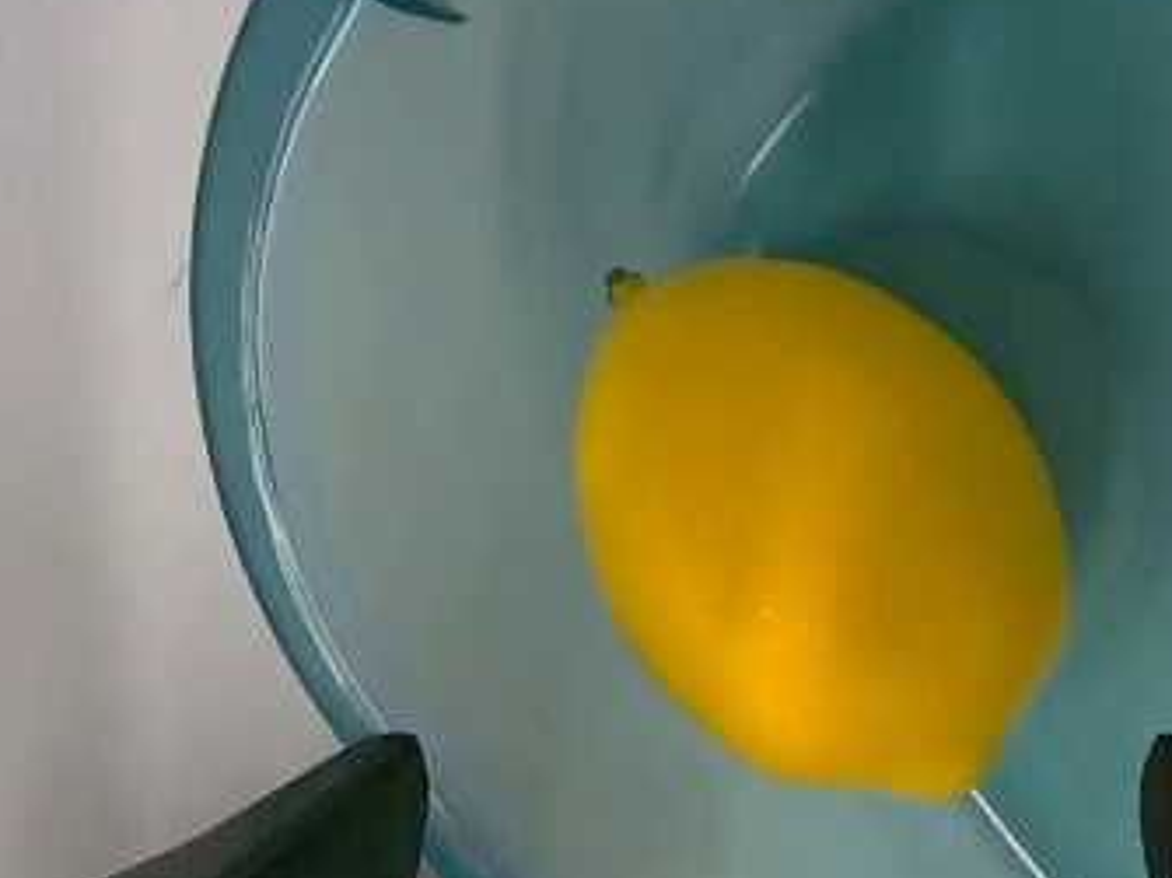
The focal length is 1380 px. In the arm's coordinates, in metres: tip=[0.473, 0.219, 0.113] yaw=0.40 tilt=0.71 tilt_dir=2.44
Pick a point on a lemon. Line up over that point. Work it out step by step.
Lemon: at (816, 494)
Going straight down, the gripper lands at: (889, 657)
Error right in the image ≈ -0.010 m
Error up in the image ≈ 0.022 m
Image right, in the arm's axes = (cos(yaw), sin(yaw)) = (cos(0.40), sin(0.40)) = (0.921, 0.389)
Image up, in the arm's axes = (-sin(yaw), cos(yaw)) = (-0.389, 0.921)
Move = error right · image right + error up · image up = -0.010 · (0.921, 0.389) + 0.022 · (-0.389, 0.921) = (-0.018, 0.016) m
New position = tip + move = (0.473, 0.219) + (-0.018, 0.016) = (0.455, 0.235) m
Length of the move = √((-0.018)² + 0.016²) = 0.024 m
Lined up already (within 0.02 m)? 0.024 ≥ 0.02, so no
